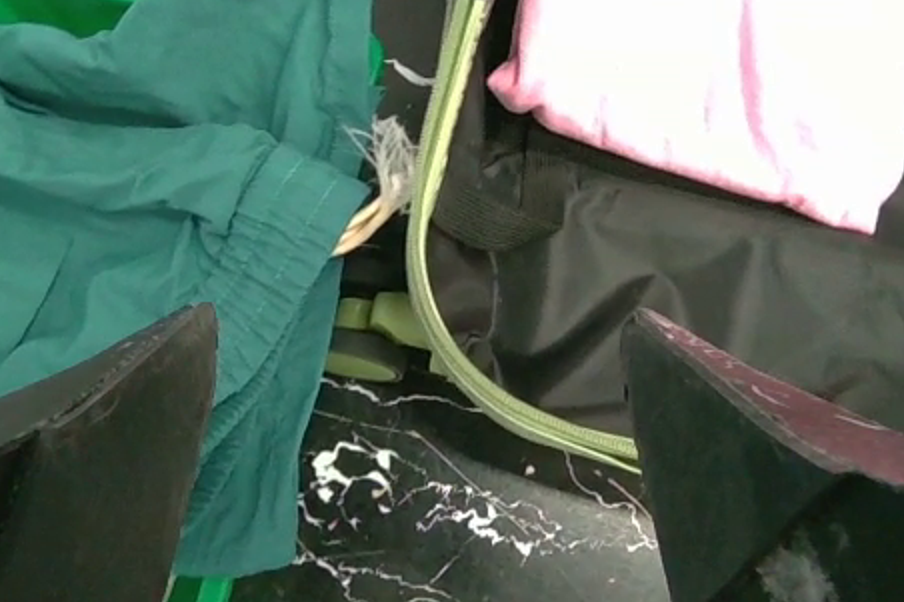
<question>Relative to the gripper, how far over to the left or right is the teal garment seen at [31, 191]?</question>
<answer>16.8 cm to the left</answer>
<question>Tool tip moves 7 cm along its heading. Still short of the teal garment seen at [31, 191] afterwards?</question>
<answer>yes</answer>
